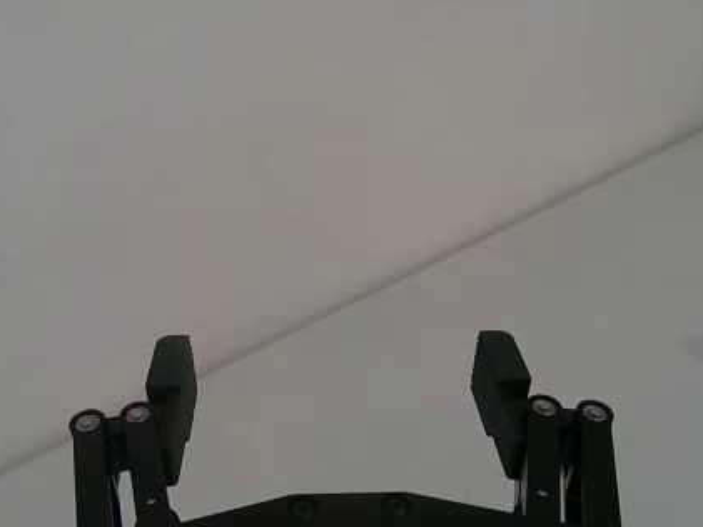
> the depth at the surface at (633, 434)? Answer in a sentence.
The distance from the camera to the surface at (633, 434) comes out to 38.4 centimetres.
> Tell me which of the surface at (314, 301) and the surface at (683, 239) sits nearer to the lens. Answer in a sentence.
The surface at (314, 301) and the surface at (683, 239) differ in depth, and the closer of them is the surface at (314, 301).
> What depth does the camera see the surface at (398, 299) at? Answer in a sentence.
The photo places the surface at (398, 299) at a depth of 52.3 centimetres.
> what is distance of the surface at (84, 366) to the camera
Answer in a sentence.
The estimated depth of the surface at (84, 366) from the camera is 39.3 centimetres.
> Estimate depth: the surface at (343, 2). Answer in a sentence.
Relative to the camera, the surface at (343, 2) sits at a depth of 41.5 centimetres.
